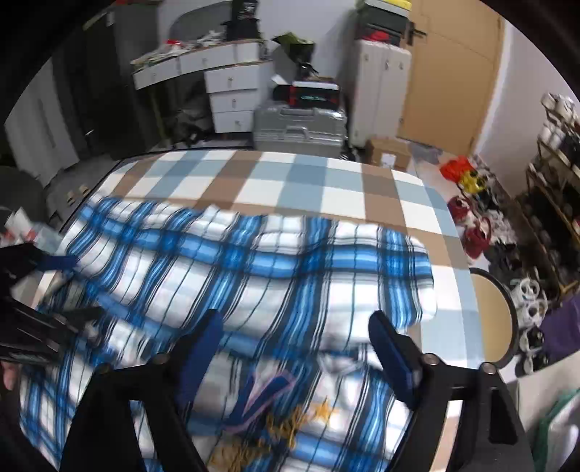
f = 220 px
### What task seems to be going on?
A plaid garment is being folded or laid out on a table.

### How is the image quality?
Well lit, slightly soft, with dark rounded corners

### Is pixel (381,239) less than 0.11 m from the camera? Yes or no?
no

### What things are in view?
Plaid garment, checked tabletop, gripper jaws, drawers, cases, shoes, door

